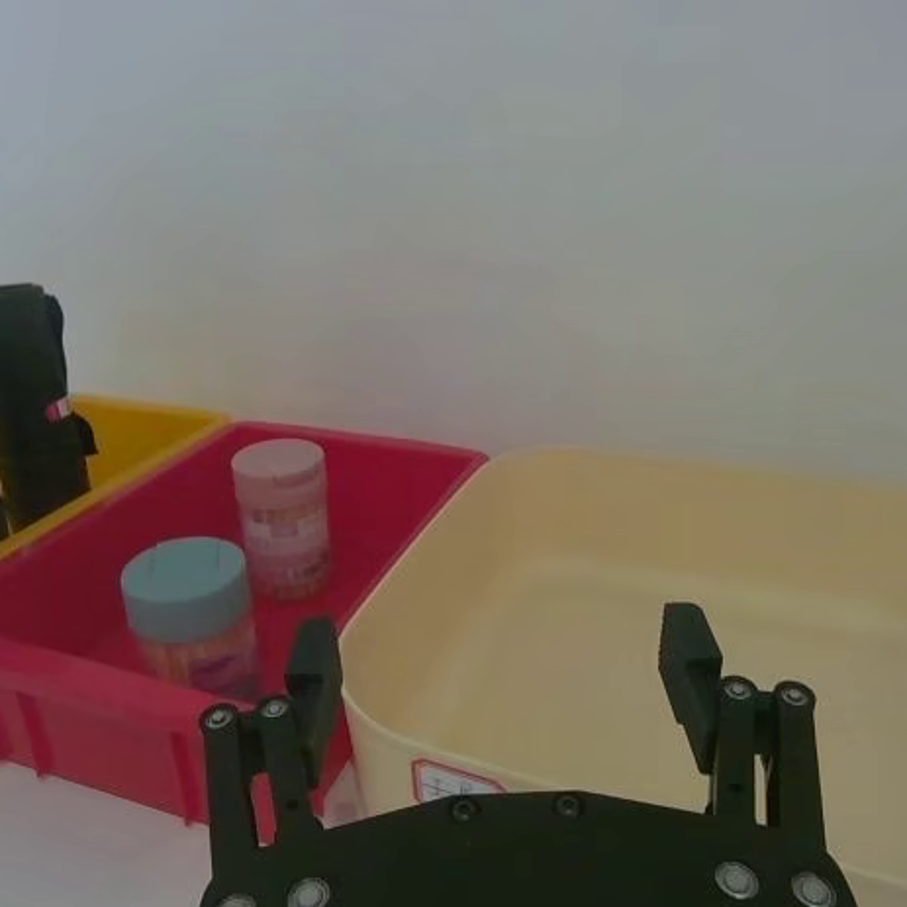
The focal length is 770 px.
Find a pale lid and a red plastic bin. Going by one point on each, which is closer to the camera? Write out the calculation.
Pale lid: at (279, 463), depth: about 40.9 cm
Red plastic bin: at (40, 676), depth: about 27.6 cm
Comparison: 27.6 < 40.9
Answer: red plastic bin
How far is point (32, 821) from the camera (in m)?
0.303
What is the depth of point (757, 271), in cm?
42.7
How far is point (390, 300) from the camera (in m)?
0.512
